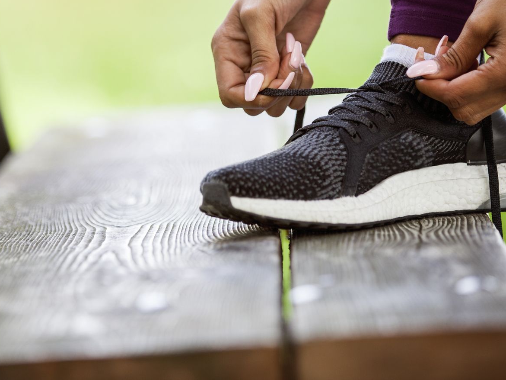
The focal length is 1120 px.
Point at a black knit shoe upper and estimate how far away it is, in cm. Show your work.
Pixel: (361, 144)
Edge pixels: (202, 185), (502, 114)
Apparent size = sqrt((502 - 202)^2 + (185 - 114)^2) = 308 px
True size: about 24.8 cm
Depth = focal length * true size / apparent size = 1120 * 24.8 / 308 = 90.2 cm
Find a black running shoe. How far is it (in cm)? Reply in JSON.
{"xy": [374, 165], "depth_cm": 88.8}
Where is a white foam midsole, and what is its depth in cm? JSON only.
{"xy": [402, 194], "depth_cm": 88.4}
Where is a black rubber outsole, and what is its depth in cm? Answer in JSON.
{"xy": [231, 213], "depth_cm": 85.0}
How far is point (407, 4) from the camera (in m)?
0.953
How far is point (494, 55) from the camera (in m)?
0.846
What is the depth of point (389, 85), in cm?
93.6
